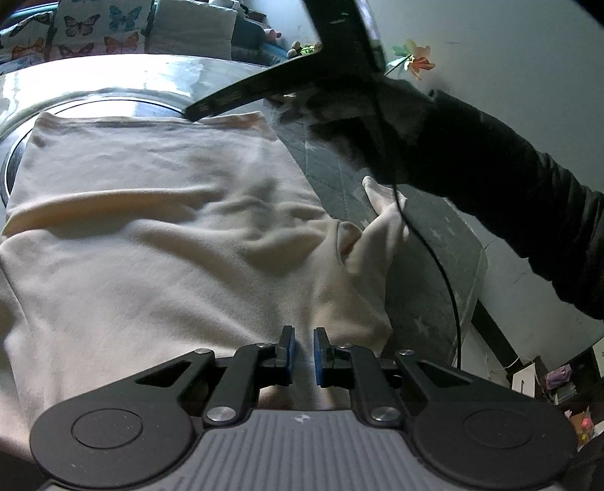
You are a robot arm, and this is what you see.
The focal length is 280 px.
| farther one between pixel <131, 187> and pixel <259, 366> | Pixel <131, 187>. |
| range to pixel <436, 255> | 37 centimetres. |
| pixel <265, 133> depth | 32 centimetres. |
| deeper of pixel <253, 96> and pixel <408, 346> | Pixel <408, 346>. |
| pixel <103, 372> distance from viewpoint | 11 centimetres. |
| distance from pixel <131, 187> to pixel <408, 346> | 27 centimetres. |
